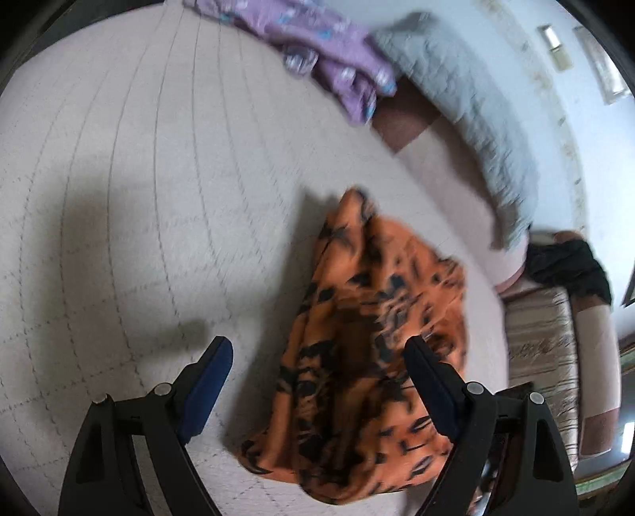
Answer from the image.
Tell me the distance from the viewpoint to the grey quilted pillow @ (468, 119). [cm] Tell me briefly. -> The depth is 32.9 cm.
Which is nearer in depth, the cream quilted cushion @ (139, 199) or pixel (244, 453)? Tell me briefly. -> Pixel (244, 453) is nearer.
what's the real distance the cream quilted cushion @ (139, 199) to the grey quilted pillow @ (468, 119)
[cm] Tell me briefly. -> The distance is about 51.8 cm.
How far into the scene is pixel (232, 378), counting from the camera? [cm] Tell me briefly. -> About 13.3 cm from the camera.
Give me the depth of pixel (172, 379). [cm] Tell me briefly. -> About 10.9 cm.
